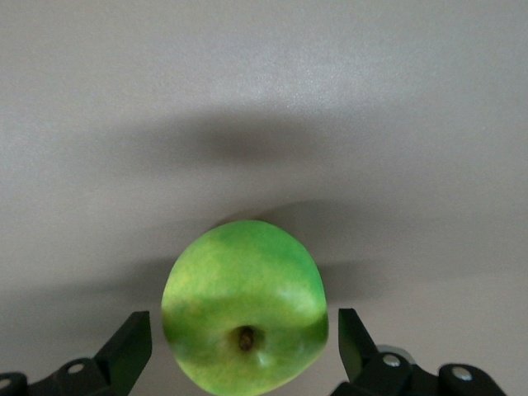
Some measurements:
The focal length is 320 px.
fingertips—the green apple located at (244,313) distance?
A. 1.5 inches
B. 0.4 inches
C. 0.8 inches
A

